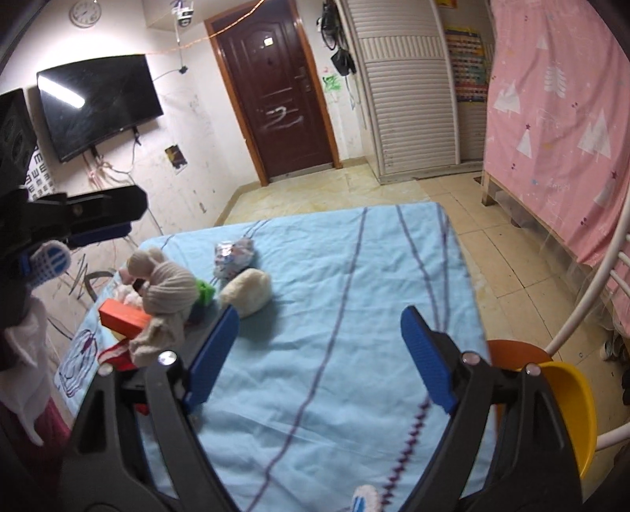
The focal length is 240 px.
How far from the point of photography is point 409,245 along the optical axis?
0.794ft

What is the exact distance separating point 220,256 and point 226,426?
0.629 feet

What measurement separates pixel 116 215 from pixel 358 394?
0.589ft

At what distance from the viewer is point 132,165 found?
1.087 metres

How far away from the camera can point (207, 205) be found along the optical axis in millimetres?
1957

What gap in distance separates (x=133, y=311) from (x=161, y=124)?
1820 mm

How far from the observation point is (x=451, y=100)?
1.461 m

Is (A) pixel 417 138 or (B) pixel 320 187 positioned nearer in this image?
(A) pixel 417 138

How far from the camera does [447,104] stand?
4.884ft

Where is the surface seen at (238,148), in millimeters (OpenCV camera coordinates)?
(-866, -1065, 2340)

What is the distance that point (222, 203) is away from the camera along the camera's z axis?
2230mm

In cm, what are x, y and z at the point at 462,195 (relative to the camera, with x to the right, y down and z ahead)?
(108.6, -39.7, 157.8)

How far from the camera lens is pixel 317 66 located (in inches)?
71.98

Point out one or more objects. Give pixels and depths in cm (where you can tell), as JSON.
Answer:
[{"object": "paper ball", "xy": [248, 291], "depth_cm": 19.7}, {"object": "brown door", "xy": [279, 91], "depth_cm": 201.9}, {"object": "wall TV", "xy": [98, 102]}, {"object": "yellow bin", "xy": [570, 410]}]

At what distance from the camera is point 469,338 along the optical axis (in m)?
0.148

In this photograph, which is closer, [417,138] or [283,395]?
[283,395]

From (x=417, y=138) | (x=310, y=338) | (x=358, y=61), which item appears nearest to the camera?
(x=310, y=338)

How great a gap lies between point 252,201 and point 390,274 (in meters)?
2.311
